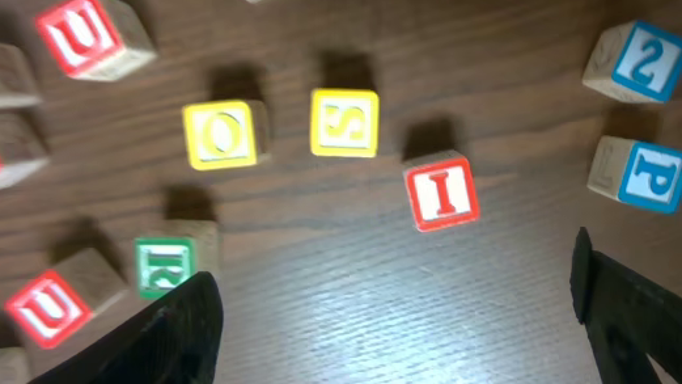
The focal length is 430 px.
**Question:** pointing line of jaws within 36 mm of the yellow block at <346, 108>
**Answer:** Yes

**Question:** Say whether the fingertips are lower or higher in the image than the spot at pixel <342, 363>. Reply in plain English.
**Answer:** The fingertips are higher in the image.

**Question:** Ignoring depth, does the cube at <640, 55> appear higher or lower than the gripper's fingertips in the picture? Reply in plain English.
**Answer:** In the picture, the cube at <640, 55> appears higher than the gripper's fingertips.

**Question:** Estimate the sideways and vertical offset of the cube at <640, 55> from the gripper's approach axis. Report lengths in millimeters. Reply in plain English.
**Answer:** The gripper should go 116 mm right and 28 mm up.

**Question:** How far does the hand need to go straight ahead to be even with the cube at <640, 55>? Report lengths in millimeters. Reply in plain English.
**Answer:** Still 124 mm.

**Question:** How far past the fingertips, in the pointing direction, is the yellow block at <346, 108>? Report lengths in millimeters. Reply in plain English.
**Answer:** About 112 mm, forward only.

